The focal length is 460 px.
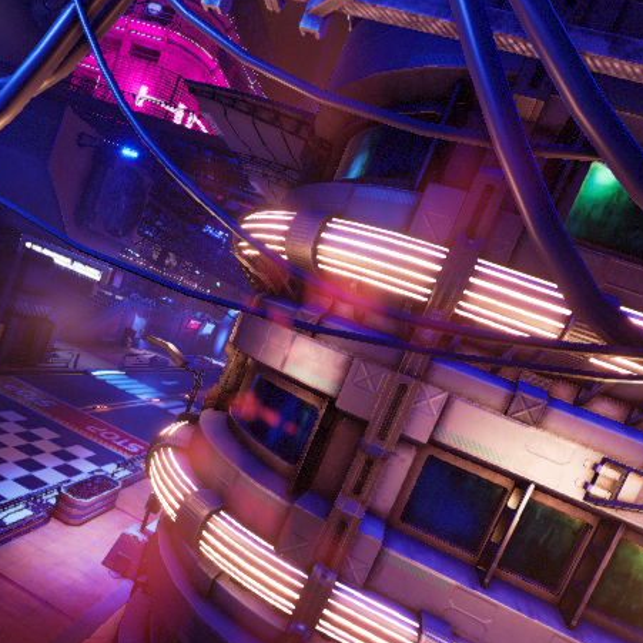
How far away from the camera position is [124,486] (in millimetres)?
15633

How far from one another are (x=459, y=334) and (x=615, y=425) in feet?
14.9

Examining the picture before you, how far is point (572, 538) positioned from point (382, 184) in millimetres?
5910

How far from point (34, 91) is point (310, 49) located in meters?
87.5

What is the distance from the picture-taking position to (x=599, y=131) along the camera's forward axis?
141 inches

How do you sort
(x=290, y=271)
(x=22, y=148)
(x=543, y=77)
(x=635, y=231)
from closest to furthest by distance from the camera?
1. (x=290, y=271)
2. (x=543, y=77)
3. (x=635, y=231)
4. (x=22, y=148)

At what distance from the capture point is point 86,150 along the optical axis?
22.6 meters

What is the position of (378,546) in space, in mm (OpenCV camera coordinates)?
(775, 3151, 6123)

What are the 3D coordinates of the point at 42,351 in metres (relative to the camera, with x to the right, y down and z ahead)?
(-16.76, 1.83, 25.61)

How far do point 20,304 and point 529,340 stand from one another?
2847cm

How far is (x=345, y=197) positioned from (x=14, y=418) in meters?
18.3

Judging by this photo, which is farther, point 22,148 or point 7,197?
point 7,197

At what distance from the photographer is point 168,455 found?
8028 mm

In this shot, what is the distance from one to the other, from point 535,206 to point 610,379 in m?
1.24

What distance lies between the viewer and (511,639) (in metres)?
5.92

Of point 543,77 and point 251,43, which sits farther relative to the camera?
point 251,43

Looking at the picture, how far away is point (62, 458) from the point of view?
53.3 feet

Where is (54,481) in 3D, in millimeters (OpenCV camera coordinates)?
(-9296, 5566, 14428)

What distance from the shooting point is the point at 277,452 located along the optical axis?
24.3 ft

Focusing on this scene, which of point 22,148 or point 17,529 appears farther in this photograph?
point 22,148

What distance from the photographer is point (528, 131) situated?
251 inches

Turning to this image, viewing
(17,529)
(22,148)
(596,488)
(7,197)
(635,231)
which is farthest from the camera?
(7,197)

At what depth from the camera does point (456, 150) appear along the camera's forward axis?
6949 mm
